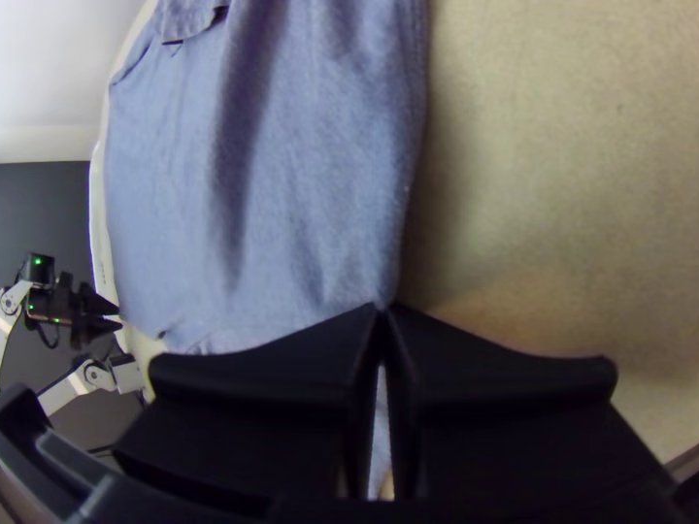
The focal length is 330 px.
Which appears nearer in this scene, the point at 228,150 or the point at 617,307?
the point at 617,307

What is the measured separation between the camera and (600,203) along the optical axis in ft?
0.219

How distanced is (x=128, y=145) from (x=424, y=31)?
401mm

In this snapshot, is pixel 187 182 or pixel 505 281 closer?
pixel 505 281

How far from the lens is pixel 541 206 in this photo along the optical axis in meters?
0.078

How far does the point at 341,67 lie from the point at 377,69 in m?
0.015

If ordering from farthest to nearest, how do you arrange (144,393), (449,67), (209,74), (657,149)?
(144,393) > (209,74) > (449,67) > (657,149)

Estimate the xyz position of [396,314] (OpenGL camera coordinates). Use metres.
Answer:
(0.012, -0.014, -0.089)

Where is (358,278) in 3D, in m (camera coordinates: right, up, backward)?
(0.003, -0.005, -0.114)

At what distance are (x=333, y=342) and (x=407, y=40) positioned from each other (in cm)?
9.2

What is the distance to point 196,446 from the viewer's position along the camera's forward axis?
0.035 m

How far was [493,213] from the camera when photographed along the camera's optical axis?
0.286 ft

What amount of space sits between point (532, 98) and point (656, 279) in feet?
0.199

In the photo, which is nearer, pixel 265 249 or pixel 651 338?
pixel 651 338

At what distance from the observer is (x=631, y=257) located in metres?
0.063

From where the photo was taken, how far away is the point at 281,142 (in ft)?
0.437

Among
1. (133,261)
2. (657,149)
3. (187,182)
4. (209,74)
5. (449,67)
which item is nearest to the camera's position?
(657,149)

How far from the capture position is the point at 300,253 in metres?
0.135

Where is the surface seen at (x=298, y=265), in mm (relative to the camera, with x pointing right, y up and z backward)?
(-21, -2, -136)

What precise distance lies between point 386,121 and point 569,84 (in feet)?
0.185

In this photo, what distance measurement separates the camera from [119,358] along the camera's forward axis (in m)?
0.523

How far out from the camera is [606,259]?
68 mm

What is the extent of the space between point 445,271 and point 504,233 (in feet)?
0.074
